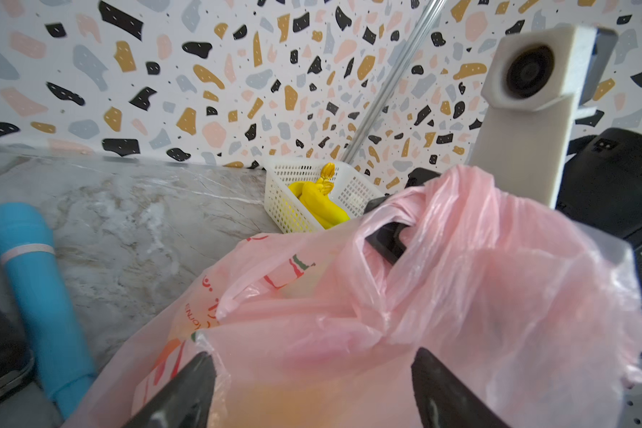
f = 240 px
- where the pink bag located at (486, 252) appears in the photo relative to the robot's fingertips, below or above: above
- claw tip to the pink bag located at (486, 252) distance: 7.5 centimeters
